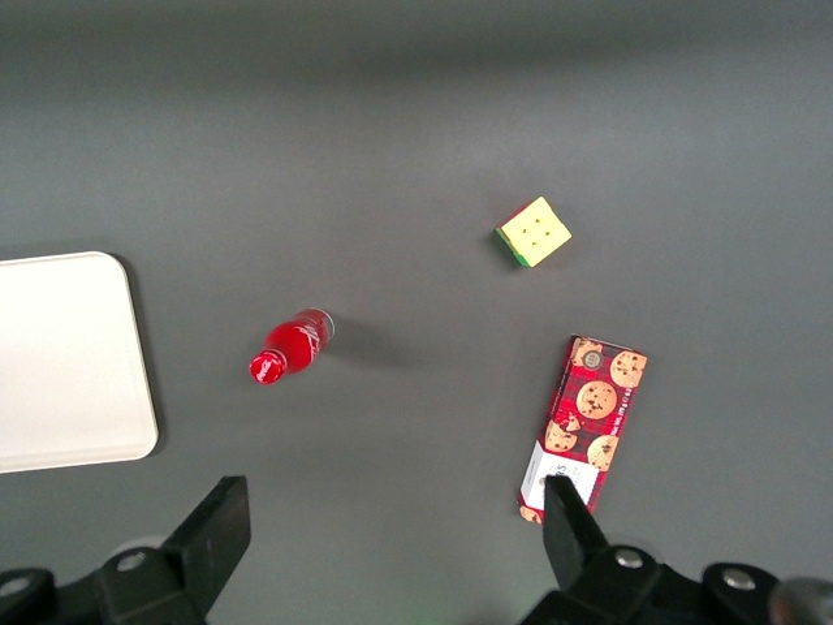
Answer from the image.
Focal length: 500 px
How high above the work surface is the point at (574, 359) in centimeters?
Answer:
Around 3.5 cm
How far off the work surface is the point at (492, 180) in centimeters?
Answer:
Around 0.0 cm
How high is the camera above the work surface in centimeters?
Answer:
Around 61.1 cm
